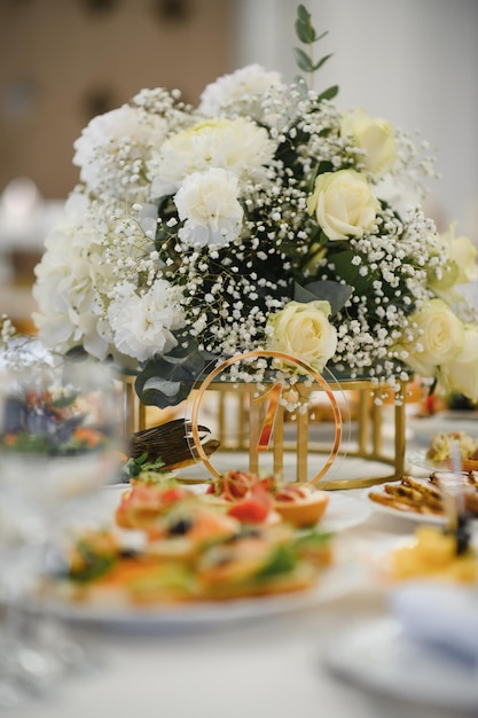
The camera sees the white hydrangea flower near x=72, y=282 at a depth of 5 feet.
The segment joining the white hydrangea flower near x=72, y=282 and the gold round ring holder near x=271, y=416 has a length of 1 foot.
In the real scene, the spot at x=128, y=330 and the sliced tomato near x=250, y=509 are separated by 1 foot, point to point.
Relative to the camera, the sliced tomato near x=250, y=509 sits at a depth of 3 feet.
